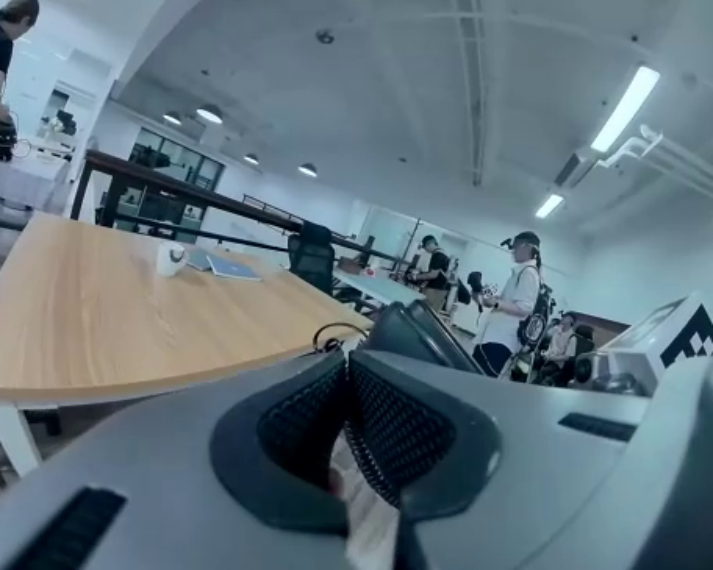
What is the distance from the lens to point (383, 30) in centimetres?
169.0

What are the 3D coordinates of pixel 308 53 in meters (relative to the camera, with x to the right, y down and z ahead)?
(-0.620, -3.150, 2.242)

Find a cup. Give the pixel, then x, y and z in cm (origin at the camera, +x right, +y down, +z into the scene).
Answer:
(172, 256), at (-54.9, -6.5, 58.8)

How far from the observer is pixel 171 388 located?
1.096 ft

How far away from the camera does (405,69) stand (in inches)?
88.70

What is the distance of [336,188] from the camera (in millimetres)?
5303

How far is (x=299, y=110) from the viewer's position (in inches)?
147.80

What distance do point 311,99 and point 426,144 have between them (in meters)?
2.34

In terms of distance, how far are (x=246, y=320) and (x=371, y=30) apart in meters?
3.19

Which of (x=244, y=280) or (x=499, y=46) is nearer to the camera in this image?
(x=244, y=280)

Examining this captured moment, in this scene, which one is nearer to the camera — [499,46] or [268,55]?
[499,46]

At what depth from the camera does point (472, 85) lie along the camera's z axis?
2072mm

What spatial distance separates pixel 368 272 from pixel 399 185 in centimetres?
342.9

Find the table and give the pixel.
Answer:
(119,313)

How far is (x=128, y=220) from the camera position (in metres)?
0.79

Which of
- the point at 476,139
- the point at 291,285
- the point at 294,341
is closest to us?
the point at 294,341

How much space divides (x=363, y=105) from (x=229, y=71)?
100.25 inches

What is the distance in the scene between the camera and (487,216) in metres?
4.81

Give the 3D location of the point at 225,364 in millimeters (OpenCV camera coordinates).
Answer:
(-255, 167, 431)
